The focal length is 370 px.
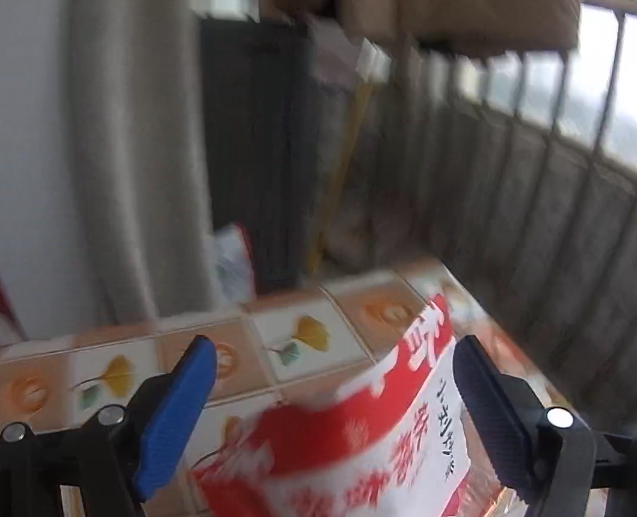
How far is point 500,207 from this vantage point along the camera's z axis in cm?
107.2

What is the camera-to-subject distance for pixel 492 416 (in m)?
0.08

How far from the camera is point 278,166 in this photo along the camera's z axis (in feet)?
2.83

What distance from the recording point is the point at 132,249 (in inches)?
27.48

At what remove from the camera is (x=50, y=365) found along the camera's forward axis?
0.964 feet

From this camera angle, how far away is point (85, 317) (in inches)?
31.00

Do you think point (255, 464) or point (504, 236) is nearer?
point (255, 464)

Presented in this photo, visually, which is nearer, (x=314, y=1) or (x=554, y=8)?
(x=554, y=8)

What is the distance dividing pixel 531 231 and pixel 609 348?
16.59 inches

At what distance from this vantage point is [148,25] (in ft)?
1.85

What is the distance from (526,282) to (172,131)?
41.08 inches

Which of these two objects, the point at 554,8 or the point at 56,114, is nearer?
the point at 554,8

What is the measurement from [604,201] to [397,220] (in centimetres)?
72.4

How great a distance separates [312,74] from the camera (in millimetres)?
787

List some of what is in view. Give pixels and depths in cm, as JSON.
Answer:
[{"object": "table", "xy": [29, 392], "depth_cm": 26.2}, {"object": "bag", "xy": [373, 481], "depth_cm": 12.8}]

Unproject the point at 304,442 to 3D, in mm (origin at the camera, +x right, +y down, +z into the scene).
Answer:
(-6, 68, 125)

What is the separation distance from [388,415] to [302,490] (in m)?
0.05

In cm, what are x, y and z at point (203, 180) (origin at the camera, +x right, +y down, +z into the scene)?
(-24.2, -16.4, 74.2)
